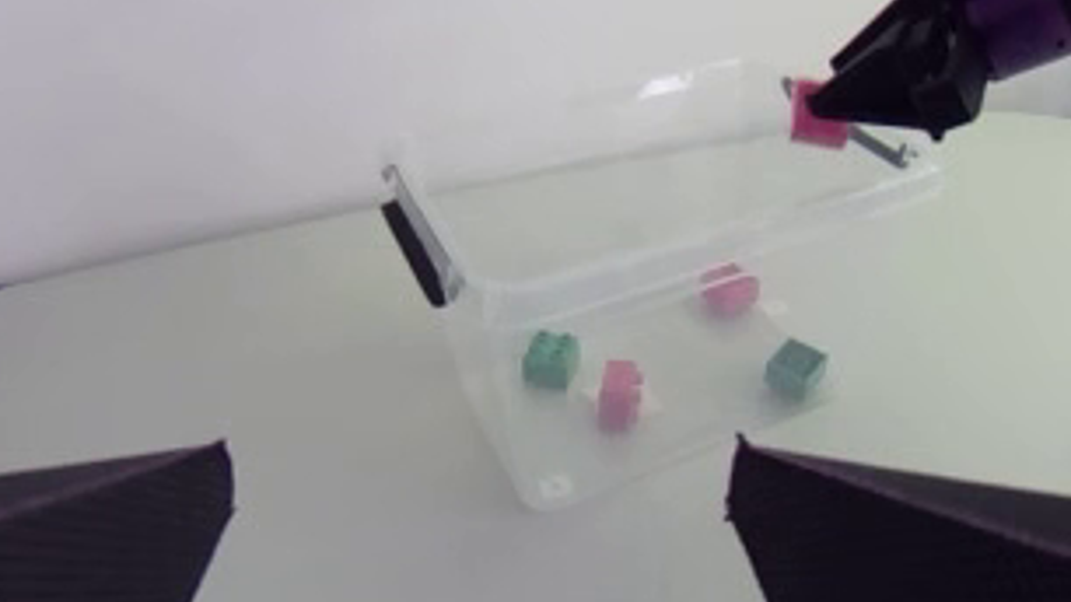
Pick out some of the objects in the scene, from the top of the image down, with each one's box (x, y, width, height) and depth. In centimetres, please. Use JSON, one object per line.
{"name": "clear plastic bin", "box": [385, 63, 557, 445], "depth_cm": 34.5}
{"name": "green cube", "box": [522, 332, 59, 60], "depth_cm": 36.1}
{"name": "green cube", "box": [766, 340, 60, 62], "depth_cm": 46.4}

